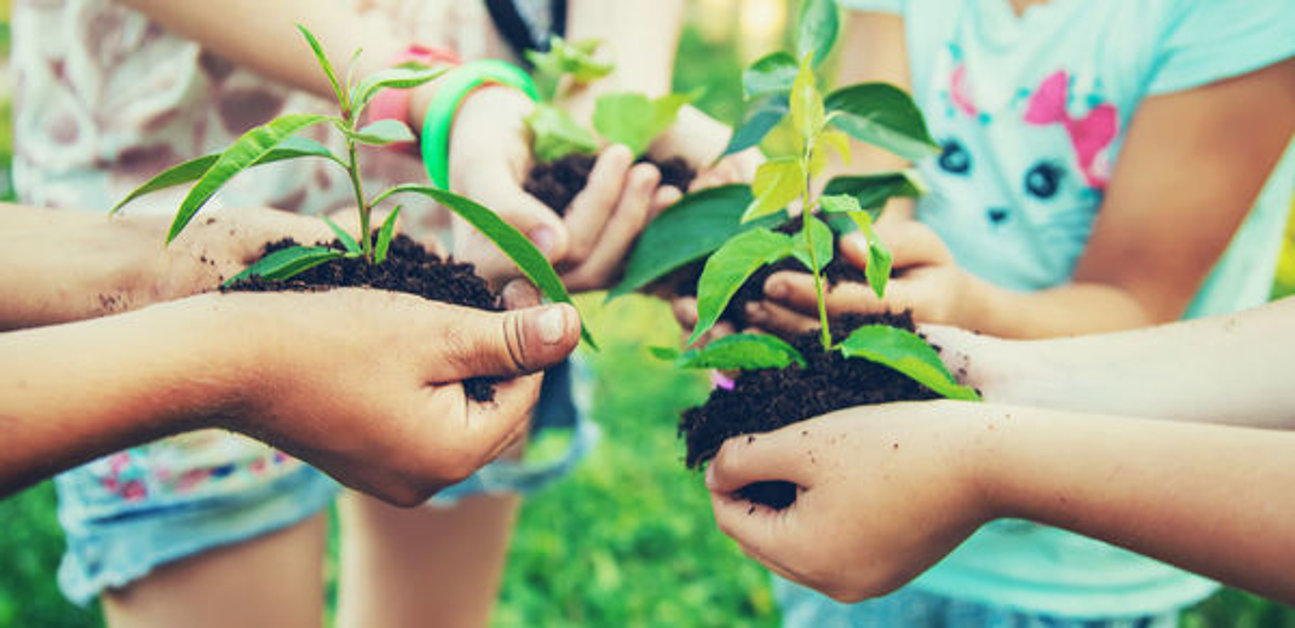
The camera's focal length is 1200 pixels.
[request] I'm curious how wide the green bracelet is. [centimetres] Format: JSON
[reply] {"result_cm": 6.4}
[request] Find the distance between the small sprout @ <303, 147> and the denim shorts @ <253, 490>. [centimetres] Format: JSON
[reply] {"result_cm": 23.1}
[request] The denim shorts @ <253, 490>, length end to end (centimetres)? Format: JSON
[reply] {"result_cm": 26.4}
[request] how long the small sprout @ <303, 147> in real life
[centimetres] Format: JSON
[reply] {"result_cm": 15.9}
